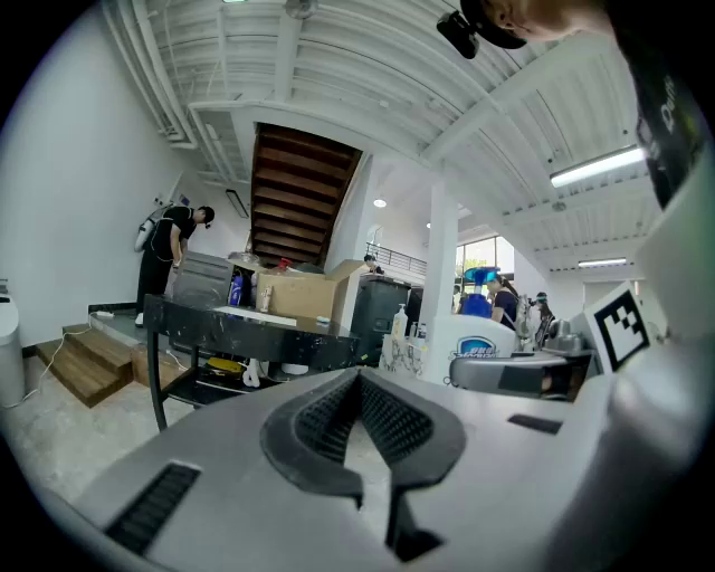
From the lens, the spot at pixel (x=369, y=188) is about 1.62 m away.
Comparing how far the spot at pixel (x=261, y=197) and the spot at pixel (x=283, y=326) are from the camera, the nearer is the spot at pixel (x=283, y=326).
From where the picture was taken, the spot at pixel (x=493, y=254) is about 5.42 m away.
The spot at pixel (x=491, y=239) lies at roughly 5.56 m from the camera.
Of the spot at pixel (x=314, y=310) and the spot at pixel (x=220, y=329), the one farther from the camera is the spot at pixel (x=314, y=310).
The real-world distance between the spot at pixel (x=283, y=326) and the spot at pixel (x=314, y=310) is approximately 0.50 m.
